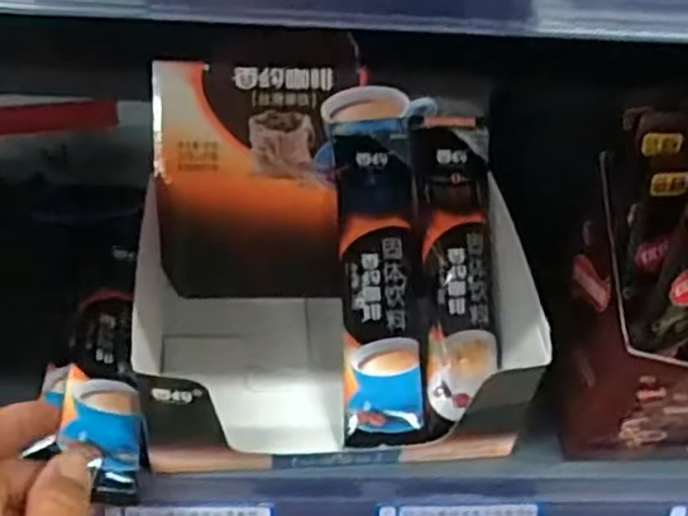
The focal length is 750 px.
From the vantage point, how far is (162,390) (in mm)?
328

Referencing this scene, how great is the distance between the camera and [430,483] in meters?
0.39

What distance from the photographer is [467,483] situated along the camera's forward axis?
0.39 m

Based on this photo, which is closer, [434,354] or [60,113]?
[434,354]

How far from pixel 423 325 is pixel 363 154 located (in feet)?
0.32

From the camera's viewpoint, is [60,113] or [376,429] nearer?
[376,429]

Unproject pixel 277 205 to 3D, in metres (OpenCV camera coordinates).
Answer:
(-0.037, -0.029, 0.418)

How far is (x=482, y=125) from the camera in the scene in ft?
1.37

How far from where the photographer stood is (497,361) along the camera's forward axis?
0.40 meters

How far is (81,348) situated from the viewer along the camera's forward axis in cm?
38.5

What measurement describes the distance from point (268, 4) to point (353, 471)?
24.6 centimetres

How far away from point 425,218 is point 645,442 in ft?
0.52

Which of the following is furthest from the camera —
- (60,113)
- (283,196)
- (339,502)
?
(60,113)

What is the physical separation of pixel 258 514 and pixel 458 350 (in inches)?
5.21

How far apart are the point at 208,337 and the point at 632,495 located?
0.24 meters

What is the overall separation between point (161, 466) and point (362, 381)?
10.8 centimetres

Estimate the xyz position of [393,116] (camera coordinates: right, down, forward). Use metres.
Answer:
(0.028, -0.078, 0.415)

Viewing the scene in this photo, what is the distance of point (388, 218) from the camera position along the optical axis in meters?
0.40

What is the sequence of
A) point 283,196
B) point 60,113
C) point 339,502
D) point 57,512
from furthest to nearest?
1. point 60,113
2. point 283,196
3. point 339,502
4. point 57,512

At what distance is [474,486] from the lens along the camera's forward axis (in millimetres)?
391

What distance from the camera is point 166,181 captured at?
41.0 cm

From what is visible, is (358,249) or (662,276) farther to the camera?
(358,249)

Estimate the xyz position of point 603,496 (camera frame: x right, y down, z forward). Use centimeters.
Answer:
(13.6, 12.5, 39.5)
